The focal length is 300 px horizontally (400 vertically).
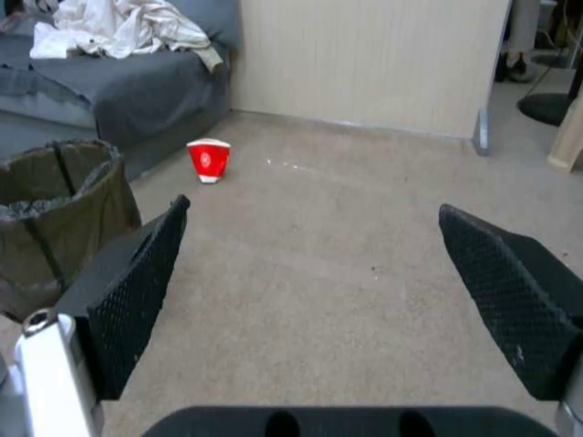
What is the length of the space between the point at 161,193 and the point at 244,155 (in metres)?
0.337

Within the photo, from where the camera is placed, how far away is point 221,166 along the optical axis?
3.389 ft

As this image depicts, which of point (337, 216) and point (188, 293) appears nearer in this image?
point (188, 293)

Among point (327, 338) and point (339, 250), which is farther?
point (339, 250)

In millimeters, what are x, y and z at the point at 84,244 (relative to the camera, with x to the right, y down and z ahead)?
(-350, 31, 494)

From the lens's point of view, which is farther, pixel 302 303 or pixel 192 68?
pixel 192 68

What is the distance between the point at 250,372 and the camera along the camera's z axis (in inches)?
20.78

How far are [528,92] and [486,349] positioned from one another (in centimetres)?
176.3

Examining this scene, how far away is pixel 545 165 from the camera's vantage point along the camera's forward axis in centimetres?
109.2

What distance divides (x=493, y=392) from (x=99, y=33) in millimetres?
1486

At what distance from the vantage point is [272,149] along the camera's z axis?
4.050 feet

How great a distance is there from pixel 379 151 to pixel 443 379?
0.808 metres

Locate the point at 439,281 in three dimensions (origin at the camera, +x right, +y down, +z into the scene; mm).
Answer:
(335, 106, 679)

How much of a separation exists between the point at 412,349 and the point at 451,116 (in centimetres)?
98.6

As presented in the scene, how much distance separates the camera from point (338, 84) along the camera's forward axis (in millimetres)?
1368

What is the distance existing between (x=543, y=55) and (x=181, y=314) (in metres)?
3.228

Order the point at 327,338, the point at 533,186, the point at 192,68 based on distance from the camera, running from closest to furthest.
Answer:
the point at 327,338 < the point at 533,186 < the point at 192,68

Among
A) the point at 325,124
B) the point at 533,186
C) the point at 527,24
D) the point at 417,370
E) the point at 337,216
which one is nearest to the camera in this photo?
the point at 417,370

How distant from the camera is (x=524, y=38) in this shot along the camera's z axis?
72.35 inches

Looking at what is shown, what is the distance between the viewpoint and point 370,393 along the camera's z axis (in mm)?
495

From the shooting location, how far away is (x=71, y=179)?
0.627 m

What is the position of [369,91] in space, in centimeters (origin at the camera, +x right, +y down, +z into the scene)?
(34.3, -43.4, 133.5)

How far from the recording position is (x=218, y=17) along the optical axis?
1304mm
